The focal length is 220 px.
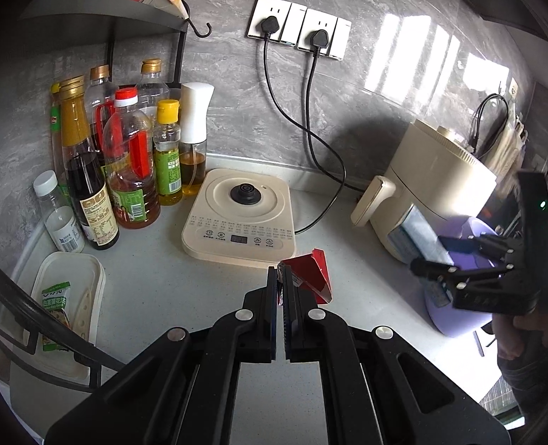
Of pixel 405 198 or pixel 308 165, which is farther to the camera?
pixel 308 165

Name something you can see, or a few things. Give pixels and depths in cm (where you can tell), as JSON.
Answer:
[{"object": "crumpled red carton", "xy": [313, 278], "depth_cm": 13.2}, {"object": "lilac bin", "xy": [460, 313]}, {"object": "white tray", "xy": [69, 310]}, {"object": "cream air fryer", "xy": [437, 189], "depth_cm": 28.4}]

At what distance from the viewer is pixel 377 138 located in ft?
1.42

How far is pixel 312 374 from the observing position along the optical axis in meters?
0.21

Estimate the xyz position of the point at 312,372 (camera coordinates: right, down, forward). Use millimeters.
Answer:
(46, 182, 216)

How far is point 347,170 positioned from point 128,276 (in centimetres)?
49.4

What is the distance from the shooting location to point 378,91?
1.172ft

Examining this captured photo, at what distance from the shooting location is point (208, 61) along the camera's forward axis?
0.985ft

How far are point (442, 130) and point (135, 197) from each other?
0.52 m

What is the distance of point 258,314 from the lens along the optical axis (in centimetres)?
8.5

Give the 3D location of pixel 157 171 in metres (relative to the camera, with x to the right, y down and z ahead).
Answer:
(-0.195, -0.084, 0.321)

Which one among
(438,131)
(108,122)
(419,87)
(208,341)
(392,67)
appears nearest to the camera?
(208,341)

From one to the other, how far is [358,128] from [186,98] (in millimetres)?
347

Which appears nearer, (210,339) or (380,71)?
(210,339)

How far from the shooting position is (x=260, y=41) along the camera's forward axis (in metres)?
0.28

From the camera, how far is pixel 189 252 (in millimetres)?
285

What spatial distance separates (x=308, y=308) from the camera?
87 millimetres

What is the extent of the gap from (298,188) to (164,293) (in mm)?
361
